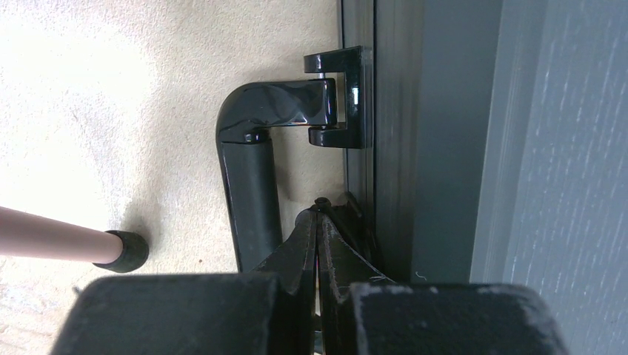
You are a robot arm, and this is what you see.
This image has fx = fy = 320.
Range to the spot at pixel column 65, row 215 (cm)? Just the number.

15.7

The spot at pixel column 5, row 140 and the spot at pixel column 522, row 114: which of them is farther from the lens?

spot at pixel column 5, row 140

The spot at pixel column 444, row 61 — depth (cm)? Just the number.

6.8

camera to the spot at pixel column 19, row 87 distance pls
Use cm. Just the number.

13.7

